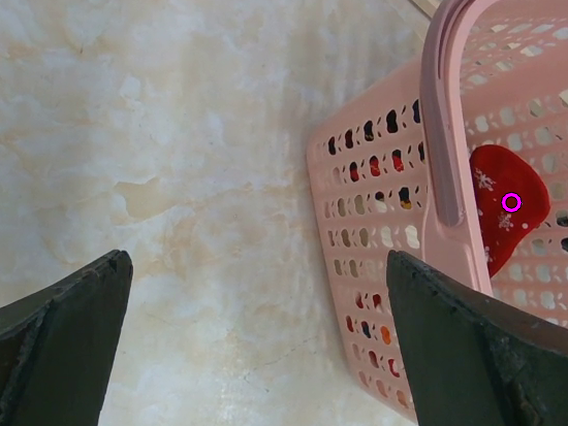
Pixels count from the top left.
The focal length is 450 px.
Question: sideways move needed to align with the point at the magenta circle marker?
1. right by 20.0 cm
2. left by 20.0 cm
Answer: 1

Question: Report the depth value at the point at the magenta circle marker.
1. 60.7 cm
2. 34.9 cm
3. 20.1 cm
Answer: 2

